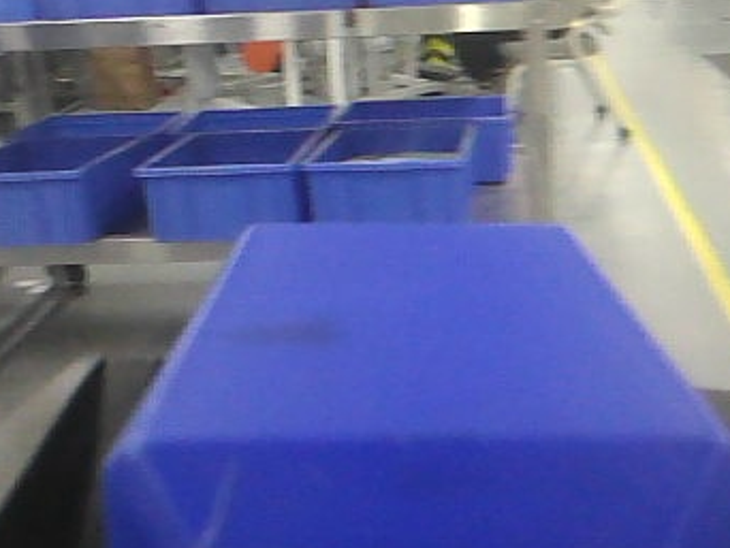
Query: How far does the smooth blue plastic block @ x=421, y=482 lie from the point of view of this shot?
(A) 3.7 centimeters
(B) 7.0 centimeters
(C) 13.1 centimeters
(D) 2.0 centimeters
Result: B
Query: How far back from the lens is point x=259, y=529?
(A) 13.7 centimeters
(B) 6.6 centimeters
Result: B
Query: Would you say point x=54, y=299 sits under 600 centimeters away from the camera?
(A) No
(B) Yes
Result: B
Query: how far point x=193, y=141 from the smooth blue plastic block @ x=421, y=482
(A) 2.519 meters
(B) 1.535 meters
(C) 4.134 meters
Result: A
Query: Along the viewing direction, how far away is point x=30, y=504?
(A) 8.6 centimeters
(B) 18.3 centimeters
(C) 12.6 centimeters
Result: A
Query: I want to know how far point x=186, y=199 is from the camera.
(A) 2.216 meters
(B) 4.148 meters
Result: A
